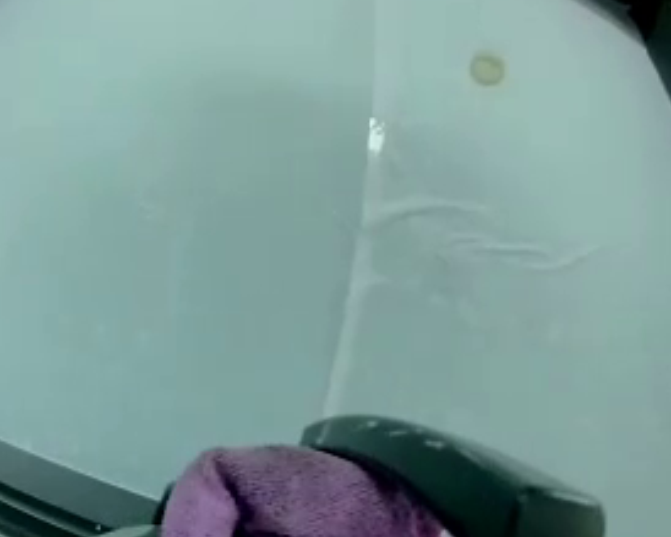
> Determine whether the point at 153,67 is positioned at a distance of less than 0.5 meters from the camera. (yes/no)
yes
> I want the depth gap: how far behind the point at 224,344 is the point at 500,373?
By about 0.036 meters.
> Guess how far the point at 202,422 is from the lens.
0.165 meters.
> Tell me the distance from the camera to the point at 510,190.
It's 0.273 meters away.
